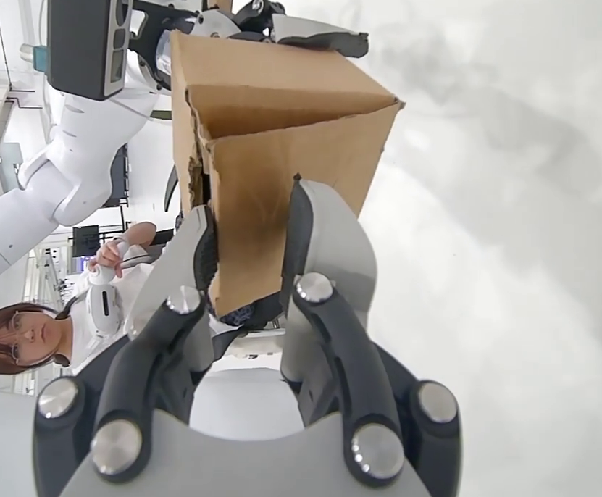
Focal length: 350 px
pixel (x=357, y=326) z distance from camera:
8.3 centimetres
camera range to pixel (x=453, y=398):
7.5 centimetres
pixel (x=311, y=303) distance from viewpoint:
8.6 centimetres
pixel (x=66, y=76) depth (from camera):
14.5 centimetres
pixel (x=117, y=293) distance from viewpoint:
91.4 centimetres
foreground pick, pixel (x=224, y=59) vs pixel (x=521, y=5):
pixel (x=224, y=59)
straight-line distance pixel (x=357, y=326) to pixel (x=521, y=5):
23.0 centimetres
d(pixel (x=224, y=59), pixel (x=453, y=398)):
13.6 centimetres
